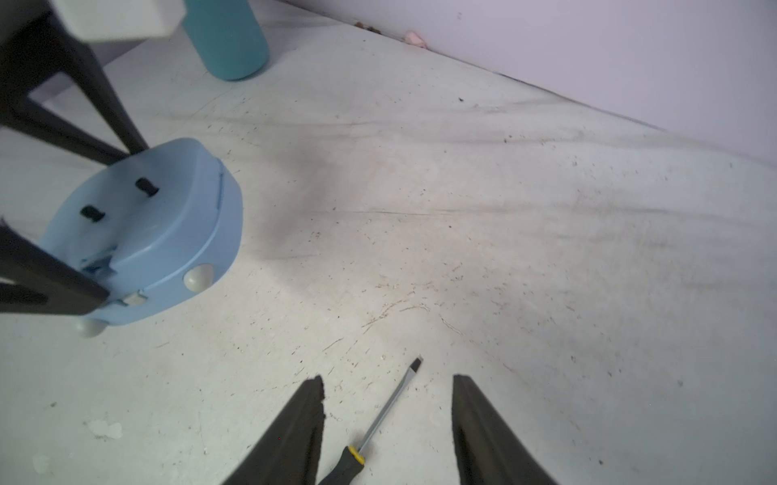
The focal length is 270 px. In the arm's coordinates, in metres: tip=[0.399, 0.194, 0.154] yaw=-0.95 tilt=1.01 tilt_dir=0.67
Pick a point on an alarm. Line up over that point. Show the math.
Alarm: at (160, 235)
Spot straight below the gripper: (397, 404)
Gap right in the image: about -0.100 m
Gap up in the image: about 0.057 m
Image right, in the arm's axes = (cos(yaw), sin(yaw)) = (cos(-0.95), sin(-0.95)) = (0.582, -0.813)
Image up, in the arm's axes = (-sin(yaw), cos(yaw)) = (0.813, 0.582)
Move = gap right * image right + gap up * image up = -0.100 * (0.582, -0.813) + 0.057 * (0.813, 0.582) = (-0.012, 0.114) m
New position = tip + move = (0.399, 0.194) + (-0.012, 0.114) = (0.387, 0.308) m
Distance to move = sqrt((-0.012)^2 + 0.114^2) = 0.115 m
Lined up before moving (within 0.02 m)? 0.115 >= 0.02, so no
